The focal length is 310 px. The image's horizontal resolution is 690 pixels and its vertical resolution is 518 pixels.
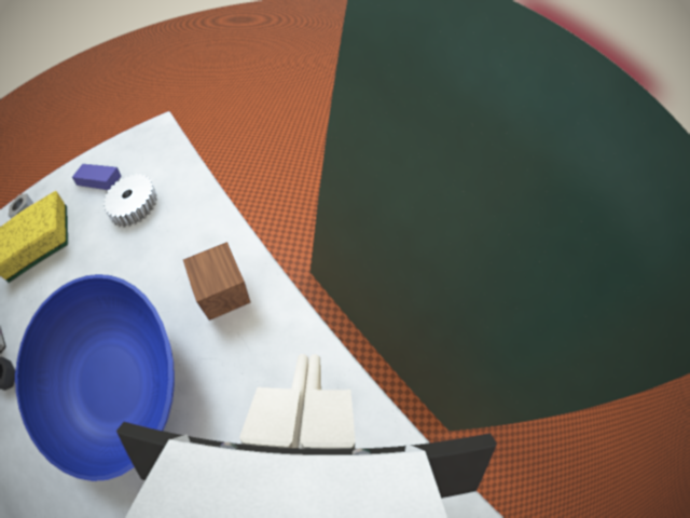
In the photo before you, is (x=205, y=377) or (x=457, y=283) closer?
(x=205, y=377)

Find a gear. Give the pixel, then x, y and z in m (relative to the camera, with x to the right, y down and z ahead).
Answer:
(130, 206), at (-0.198, -0.048, 0.235)

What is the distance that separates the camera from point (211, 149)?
4.678 ft

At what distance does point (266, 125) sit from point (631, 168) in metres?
1.685

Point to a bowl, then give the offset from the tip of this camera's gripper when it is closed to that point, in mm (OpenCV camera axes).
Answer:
(93, 375), offset (-175, 37, 38)

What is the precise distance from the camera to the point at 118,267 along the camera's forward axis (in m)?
0.220

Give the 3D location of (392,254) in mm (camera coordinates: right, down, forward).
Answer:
(104, -11, 665)

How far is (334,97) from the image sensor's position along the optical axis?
54.4cm

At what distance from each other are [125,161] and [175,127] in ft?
0.253

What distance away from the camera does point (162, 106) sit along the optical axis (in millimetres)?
1606

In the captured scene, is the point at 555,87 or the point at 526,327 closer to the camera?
the point at 555,87

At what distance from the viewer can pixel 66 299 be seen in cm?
16.5

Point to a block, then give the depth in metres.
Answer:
[216, 281], 0.193 metres

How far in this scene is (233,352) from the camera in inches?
8.03

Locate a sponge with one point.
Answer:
(32,235)

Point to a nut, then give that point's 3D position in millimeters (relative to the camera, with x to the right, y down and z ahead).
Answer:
(18, 203), at (-395, -67, 218)

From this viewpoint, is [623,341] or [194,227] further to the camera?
[623,341]

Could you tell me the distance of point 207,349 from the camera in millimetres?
201

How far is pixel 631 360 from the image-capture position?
29.5 centimetres

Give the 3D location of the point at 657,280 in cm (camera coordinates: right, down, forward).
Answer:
(37.5, 2.5, 23.3)

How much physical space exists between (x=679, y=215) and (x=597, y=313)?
0.612 ft

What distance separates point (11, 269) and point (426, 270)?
651 mm
